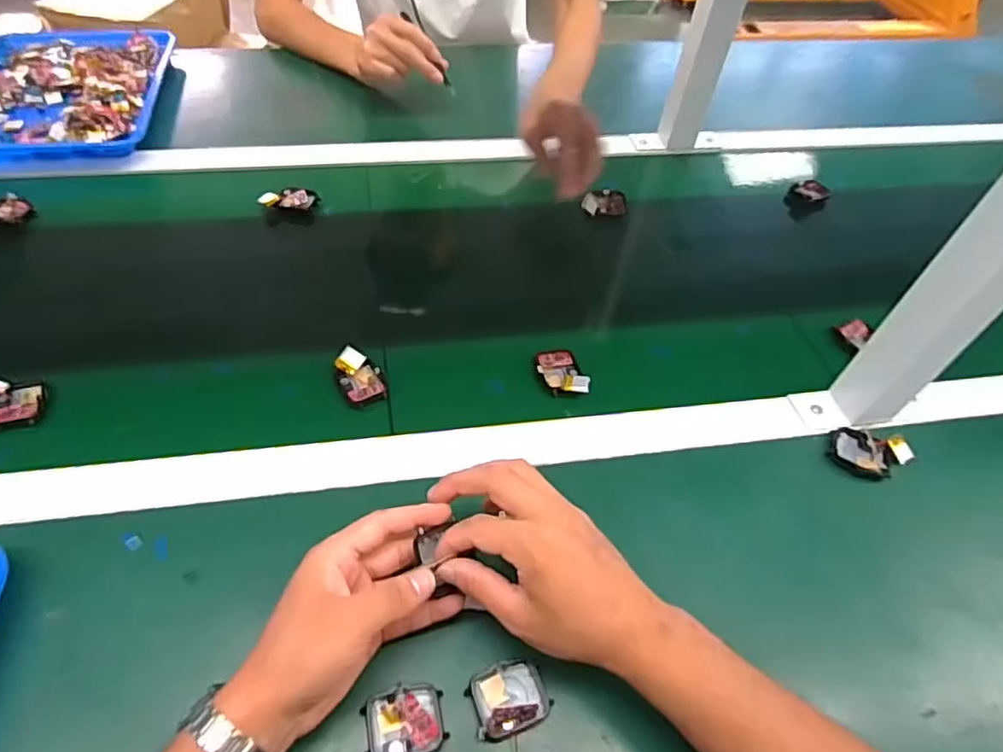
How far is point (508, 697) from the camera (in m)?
0.369
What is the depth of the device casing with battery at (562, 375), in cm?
54.4
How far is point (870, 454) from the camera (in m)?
0.498
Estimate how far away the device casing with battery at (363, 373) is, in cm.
53.4
